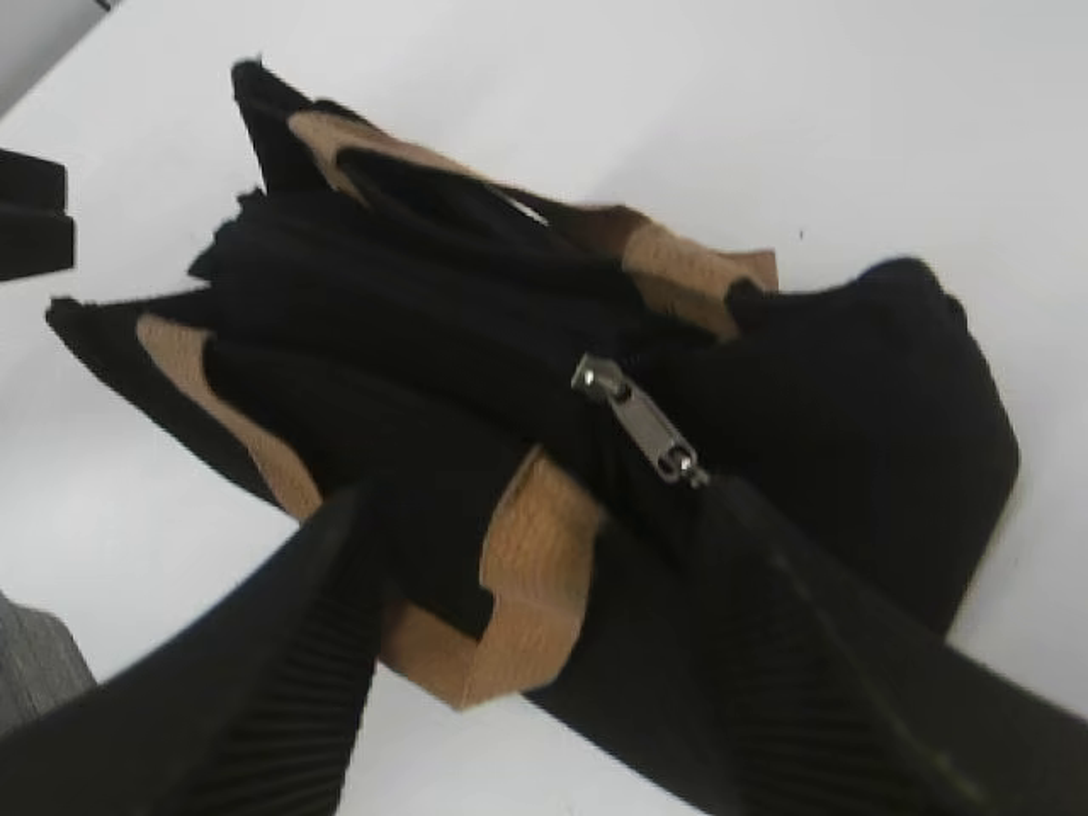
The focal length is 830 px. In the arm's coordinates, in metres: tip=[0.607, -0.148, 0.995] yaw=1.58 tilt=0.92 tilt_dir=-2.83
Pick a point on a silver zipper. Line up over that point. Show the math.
Silver zipper: at (636, 419)
Where the gripper would land: (741, 674)
Error right in the picture ≈ 0.001 m
Error up in the picture ≈ 0.043 m
Picture right, in the arm's axes = (cos(yaw), sin(yaw)) = (cos(1.58), sin(1.58)) = (-0.009, 1.000)
Picture up, in the arm's axes = (-sin(yaw), cos(yaw)) = (-1.000, -0.009)
Move = error right × picture right + error up × picture up = 0.001 × (-0.009, 1.000) + 0.043 × (-1.000, -0.009) = (-0.043, 0.001) m
Target = tip + move = (0.607, -0.148) + (-0.043, 0.001) = (0.564, -0.147) m
Length of the move = √((-0.043)² + 0.001²) = 0.043 m
Lined up before the move (within 0.02 m)? 0.043 ≥ 0.02, so no
